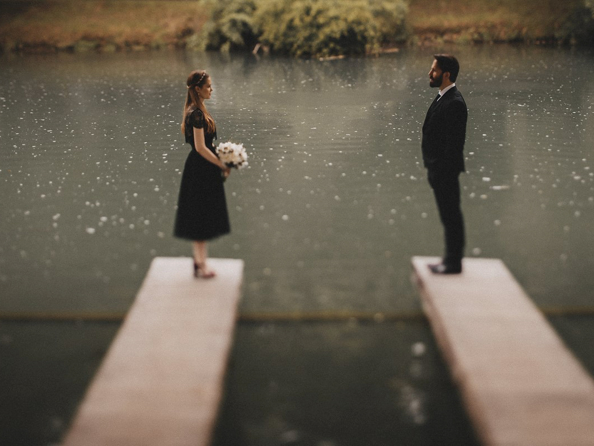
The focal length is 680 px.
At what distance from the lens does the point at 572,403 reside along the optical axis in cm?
426

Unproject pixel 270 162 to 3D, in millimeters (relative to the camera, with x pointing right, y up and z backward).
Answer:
(-462, 1067, -12041)

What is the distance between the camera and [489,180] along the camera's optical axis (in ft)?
34.4

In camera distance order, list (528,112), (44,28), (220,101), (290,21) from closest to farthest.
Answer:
1. (528,112)
2. (220,101)
3. (290,21)
4. (44,28)

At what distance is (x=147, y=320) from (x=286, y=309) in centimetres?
135

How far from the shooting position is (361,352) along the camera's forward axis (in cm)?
551

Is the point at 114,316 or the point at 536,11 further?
the point at 536,11

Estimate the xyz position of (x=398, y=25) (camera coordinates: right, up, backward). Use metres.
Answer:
(5.29, 10.21, -35.26)

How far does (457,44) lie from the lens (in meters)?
35.2

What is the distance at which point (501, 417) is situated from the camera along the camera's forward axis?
4.12 metres

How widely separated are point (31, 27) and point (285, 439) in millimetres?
39044

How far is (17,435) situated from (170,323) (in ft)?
4.57

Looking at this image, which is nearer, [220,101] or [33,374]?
[33,374]

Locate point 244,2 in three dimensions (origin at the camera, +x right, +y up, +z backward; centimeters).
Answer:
(-276, 1149, -3559)

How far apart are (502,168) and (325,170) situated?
9.58 feet

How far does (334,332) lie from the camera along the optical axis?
19.2ft

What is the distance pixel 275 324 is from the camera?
238 inches

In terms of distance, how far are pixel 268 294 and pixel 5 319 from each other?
2.40 metres

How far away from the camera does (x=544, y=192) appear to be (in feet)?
32.3

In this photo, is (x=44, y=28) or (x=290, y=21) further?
(x=44, y=28)

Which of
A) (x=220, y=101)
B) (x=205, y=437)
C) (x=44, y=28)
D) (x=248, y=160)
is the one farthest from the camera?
(x=44, y=28)

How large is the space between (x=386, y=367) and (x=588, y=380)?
1473mm

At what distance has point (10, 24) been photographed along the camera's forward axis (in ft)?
128
